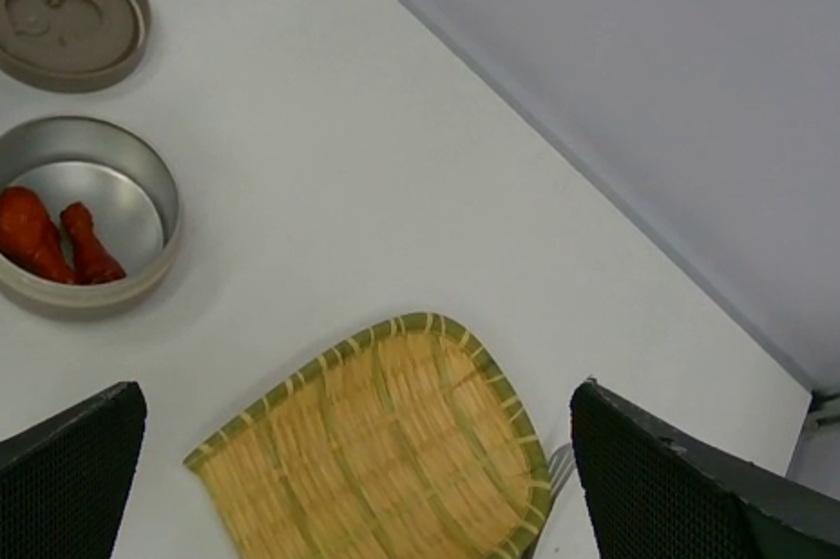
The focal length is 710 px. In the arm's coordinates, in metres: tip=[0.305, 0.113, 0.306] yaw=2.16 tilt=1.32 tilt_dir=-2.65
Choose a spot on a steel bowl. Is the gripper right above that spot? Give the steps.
Steel bowl: at (136, 169)
Spot straight below the gripper: (157, 537)
Gap right in the picture ≈ -0.044 m
Gap up in the picture ≈ 0.212 m
Picture right, in the arm's axes = (cos(yaw), sin(yaw)) = (cos(2.16), sin(2.16)) = (-0.556, 0.831)
Picture up, in the arm's axes = (-sin(yaw), cos(yaw)) = (-0.831, -0.556)
Move = gap right * picture right + gap up * picture up = -0.044 * (-0.556, 0.831) + 0.212 * (-0.831, -0.556) = (-0.152, -0.154) m
New position = tip + move = (0.305, 0.113) + (-0.152, -0.154) = (0.153, -0.041) m
Distance to move = sqrt((-0.152)^2 + (-0.154)^2) = 0.216 m
Lined up (within 0.02 m)? 0.216 >= 0.02, so no
